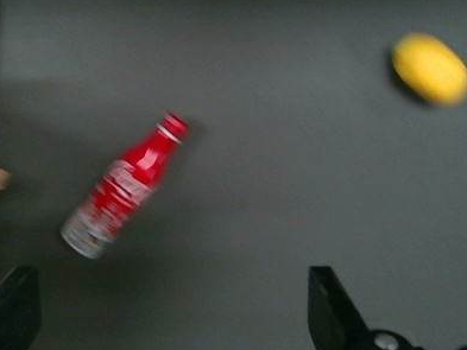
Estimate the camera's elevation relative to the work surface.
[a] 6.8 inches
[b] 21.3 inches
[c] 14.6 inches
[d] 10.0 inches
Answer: [b] 21.3 inches
